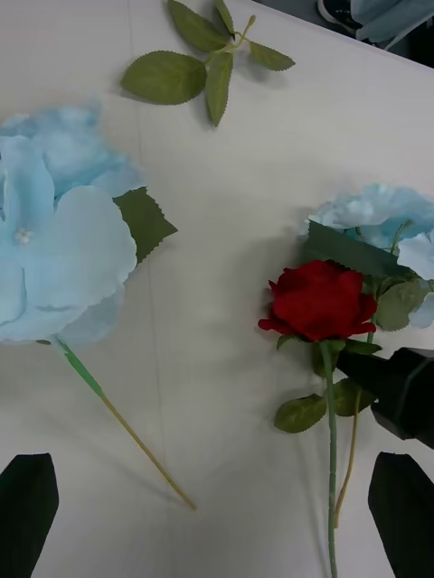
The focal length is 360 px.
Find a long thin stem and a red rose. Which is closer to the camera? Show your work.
Long thin stem: pixel (327, 364), depth ≈ 30.4 cm
Red rose: pixel (314, 300), depth ≈ 26.2 cm
Comparison: 26.2 < 30.4
Closer: red rose
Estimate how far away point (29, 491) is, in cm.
8.4
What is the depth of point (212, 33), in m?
0.296
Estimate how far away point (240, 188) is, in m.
0.305
